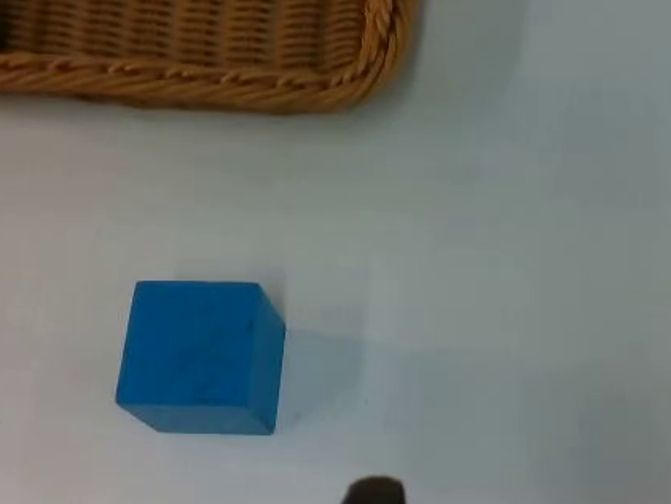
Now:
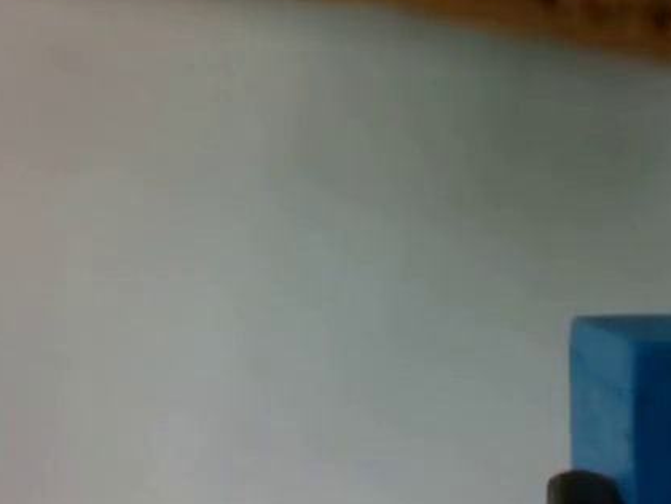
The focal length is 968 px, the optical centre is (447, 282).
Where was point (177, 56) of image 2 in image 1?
[3, 140]
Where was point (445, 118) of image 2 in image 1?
[152, 157]
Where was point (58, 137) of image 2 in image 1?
out of view
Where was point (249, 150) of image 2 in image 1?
[41, 185]
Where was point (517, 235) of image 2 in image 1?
[193, 215]
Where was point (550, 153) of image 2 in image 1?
[212, 170]
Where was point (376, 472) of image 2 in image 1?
[110, 353]
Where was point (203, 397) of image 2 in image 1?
[10, 322]
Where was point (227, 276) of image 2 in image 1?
[26, 254]
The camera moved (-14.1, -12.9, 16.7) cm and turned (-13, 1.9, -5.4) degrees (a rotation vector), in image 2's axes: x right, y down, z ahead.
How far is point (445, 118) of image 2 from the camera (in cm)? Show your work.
Match in image 1: (152, 157)
Lens distortion: small
Without the rotation = (152, 157) rotated by (13, -1.9, 5.4) degrees = (122, -111)
Disparity in x = 122 − 445 = -323 px
Pixels from centre = 122 − 447 = -325 px
Depth = (focal length × move right − pixels from centre × move ahead) / disparity = (968 × (-14.1) − (-325) × 16.7) / (-323) = (-13648.8 − (-5427.5)) / (-323) = -8221.3 / (-323) = 25.5 cm
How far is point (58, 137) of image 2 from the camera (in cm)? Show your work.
Match in image 1: out of view, so can't triangulate
Estimated depth ≈ 26.0 cm
